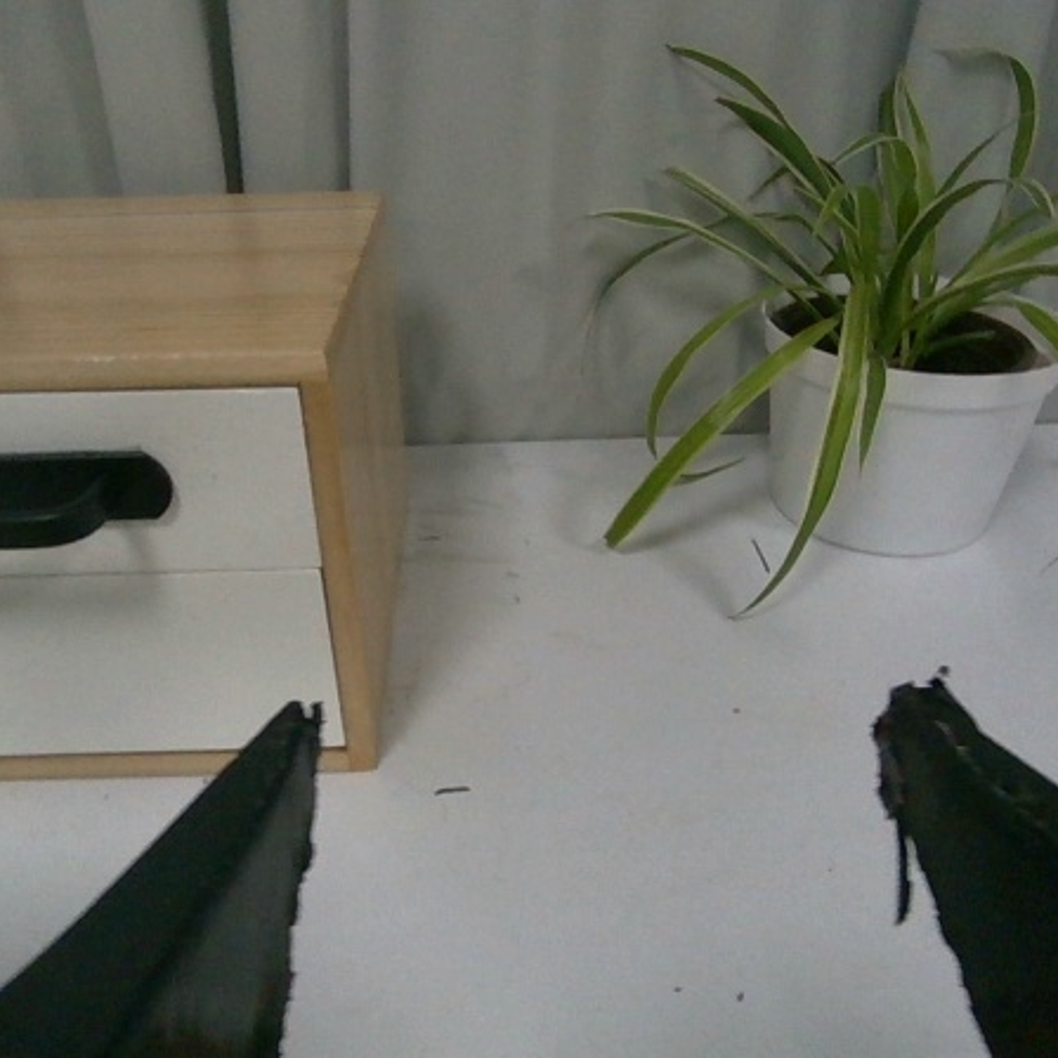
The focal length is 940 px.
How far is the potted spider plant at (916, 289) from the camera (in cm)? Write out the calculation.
True size: about 27.1 cm
Edges: (914, 552), (918, 104)
Size in pixels = sqrt((918 - 914)^2 + (552 - 104)^2) = 448 px
Depth = focal length * true size / size in pixels = 940 * 27.1 / 448 = 56.9 cm
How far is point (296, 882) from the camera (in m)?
0.092
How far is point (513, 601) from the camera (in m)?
0.546
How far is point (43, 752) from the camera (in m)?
0.425
